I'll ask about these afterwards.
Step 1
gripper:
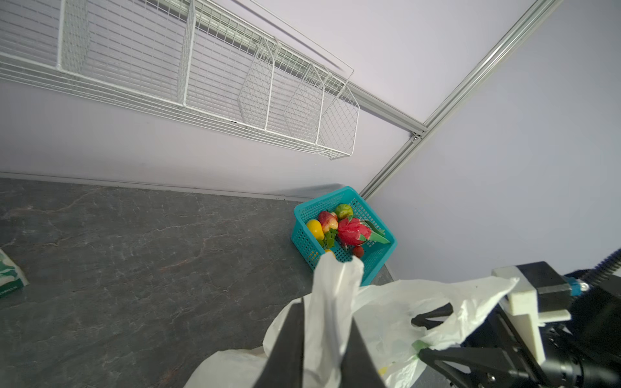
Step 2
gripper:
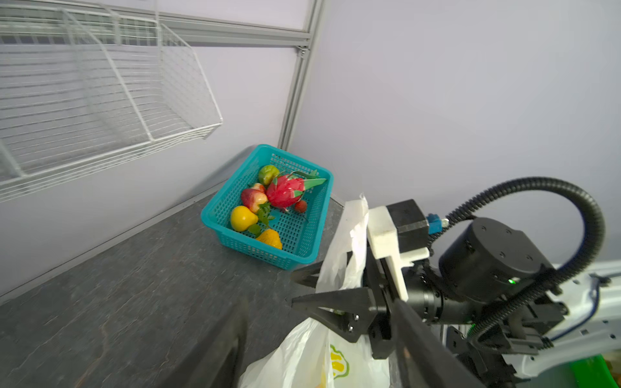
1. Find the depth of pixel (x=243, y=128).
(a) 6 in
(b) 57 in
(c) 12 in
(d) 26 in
d
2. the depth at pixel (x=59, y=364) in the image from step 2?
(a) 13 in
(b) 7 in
a
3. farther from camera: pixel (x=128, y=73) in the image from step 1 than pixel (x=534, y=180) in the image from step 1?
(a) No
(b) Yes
a
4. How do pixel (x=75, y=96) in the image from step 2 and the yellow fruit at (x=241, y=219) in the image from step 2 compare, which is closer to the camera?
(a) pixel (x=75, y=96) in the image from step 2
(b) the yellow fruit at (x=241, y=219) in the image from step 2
a
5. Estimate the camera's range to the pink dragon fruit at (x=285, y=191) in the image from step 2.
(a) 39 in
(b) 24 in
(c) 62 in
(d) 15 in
b
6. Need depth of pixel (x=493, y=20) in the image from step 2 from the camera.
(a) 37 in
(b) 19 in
b
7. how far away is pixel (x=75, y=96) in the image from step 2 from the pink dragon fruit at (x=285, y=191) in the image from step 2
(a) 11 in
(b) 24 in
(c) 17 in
c
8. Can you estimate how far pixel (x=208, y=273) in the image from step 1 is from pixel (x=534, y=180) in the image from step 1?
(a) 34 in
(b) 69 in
a
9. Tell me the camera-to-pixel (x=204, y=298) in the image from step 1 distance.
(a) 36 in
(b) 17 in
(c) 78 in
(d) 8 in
b
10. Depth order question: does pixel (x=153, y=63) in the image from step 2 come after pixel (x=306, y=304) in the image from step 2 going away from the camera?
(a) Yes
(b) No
a
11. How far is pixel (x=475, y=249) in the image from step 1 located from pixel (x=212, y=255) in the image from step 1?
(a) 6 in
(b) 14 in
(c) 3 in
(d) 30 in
d
